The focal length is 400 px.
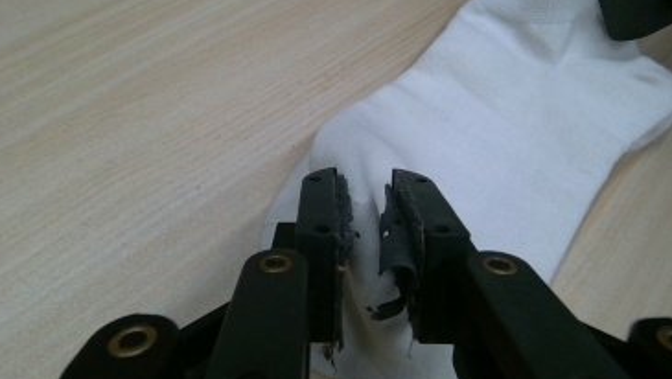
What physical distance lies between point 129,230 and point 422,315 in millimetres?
86

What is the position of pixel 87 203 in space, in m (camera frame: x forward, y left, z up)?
(0.116, 0.073, -0.004)

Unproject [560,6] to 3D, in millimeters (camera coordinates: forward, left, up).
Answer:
(167, -94, 77)

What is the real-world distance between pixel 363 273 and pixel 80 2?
0.493 feet

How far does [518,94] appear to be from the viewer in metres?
0.161

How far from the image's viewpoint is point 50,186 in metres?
0.117

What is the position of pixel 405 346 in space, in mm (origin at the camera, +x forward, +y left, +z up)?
(92, -16, -36)

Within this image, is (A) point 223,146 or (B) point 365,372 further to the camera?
(A) point 223,146

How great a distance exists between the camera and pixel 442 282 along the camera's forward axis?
76 mm

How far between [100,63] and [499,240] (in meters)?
0.146

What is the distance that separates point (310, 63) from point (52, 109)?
90 millimetres

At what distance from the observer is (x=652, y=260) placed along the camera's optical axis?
0.143 meters

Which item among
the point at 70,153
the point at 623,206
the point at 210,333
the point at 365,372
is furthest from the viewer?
the point at 623,206

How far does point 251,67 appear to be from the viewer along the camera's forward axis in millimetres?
150

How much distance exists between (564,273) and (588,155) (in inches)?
1.87

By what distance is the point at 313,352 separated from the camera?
0.091 meters

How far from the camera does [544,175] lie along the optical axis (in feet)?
0.457

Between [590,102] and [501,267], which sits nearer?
[501,267]

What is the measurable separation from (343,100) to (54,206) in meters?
0.100

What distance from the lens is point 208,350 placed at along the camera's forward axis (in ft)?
0.217

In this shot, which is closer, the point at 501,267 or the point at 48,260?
the point at 501,267

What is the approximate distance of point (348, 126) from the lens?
0.128 m

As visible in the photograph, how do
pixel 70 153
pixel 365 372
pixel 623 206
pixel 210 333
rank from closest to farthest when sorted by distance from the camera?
pixel 210 333 → pixel 365 372 → pixel 70 153 → pixel 623 206
